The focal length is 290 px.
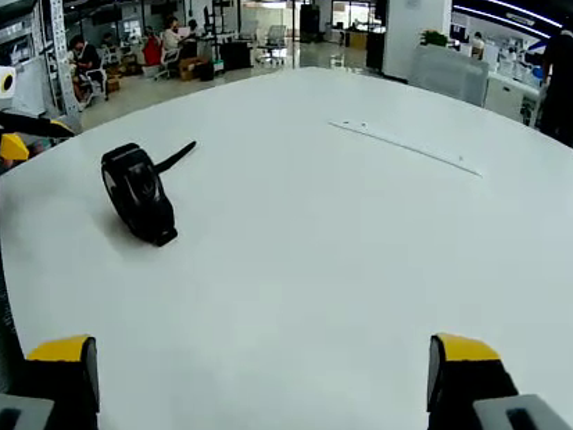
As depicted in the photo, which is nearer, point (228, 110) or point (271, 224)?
point (271, 224)

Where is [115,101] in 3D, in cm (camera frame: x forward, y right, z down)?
(341.0, -239.1, -159.2)

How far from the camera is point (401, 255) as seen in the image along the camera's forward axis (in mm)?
269

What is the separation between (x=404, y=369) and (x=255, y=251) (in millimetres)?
166

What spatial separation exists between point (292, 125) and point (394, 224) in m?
0.309

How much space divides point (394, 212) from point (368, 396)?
21.4 centimetres

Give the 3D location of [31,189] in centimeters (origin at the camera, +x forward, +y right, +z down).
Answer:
(35.3, -42.7, -3.9)

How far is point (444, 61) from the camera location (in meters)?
1.324

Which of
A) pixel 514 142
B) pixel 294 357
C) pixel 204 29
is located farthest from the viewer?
pixel 204 29

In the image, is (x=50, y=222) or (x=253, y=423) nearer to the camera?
(x=253, y=423)

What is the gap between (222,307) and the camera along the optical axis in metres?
0.221

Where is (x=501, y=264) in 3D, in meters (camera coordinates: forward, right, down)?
(0.255, 0.236, 0.056)

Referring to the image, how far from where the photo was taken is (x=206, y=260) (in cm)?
26.1

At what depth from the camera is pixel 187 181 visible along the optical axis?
372 mm

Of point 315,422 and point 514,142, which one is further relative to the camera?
point 514,142

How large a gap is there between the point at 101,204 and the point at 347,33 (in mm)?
6443

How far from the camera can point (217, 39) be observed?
13.497 ft

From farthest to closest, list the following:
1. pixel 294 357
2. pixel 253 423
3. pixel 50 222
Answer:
pixel 50 222, pixel 294 357, pixel 253 423

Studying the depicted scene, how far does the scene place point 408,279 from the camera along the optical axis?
9.67 inches

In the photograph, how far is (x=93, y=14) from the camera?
13.698 ft

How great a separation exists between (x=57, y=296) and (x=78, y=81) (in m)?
4.269

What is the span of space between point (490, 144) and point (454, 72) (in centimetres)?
110.9

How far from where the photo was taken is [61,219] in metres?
0.295
